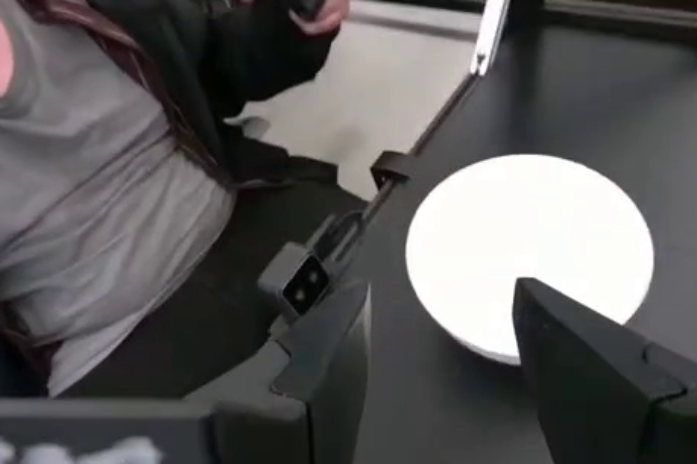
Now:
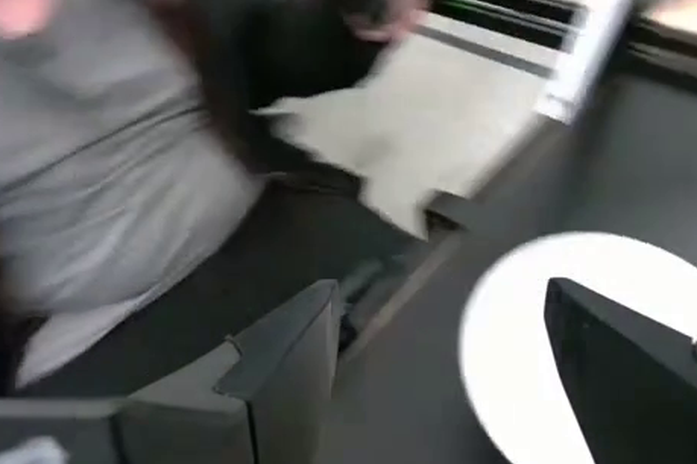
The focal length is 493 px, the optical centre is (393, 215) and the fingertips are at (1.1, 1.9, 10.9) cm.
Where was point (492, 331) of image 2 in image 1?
[442, 259]
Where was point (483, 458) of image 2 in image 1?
[457, 362]
